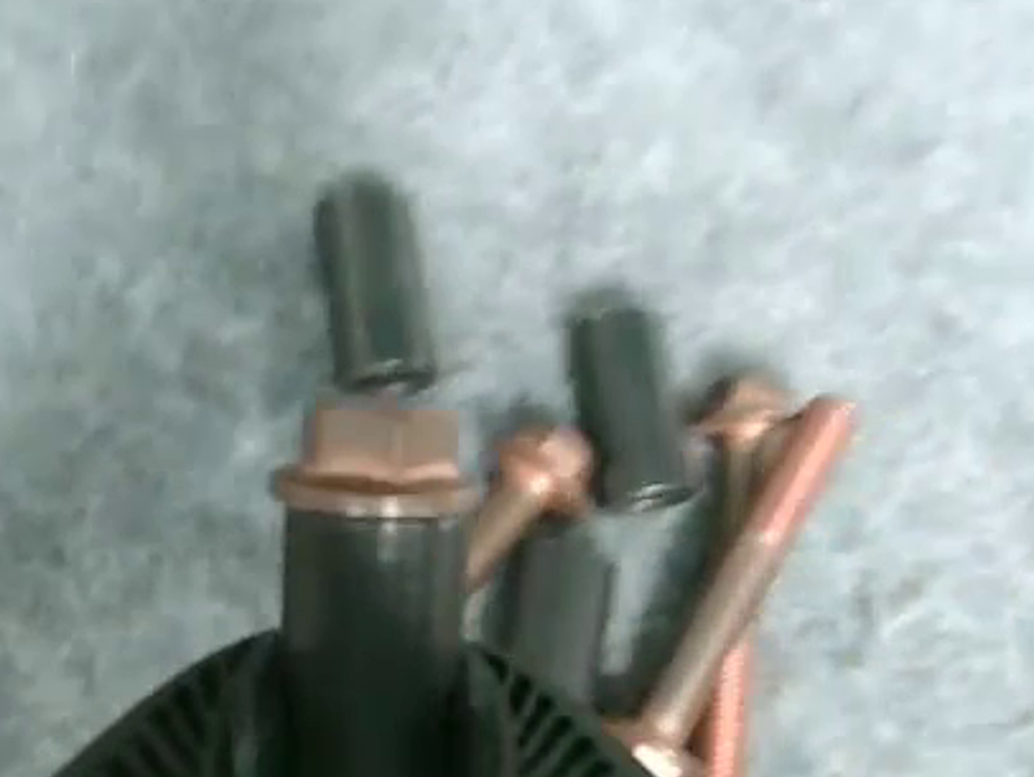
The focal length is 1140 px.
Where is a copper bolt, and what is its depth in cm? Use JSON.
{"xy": [739, 584], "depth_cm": 19.1}
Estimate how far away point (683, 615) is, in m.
0.197
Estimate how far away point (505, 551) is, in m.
0.192
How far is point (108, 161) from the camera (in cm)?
20.2
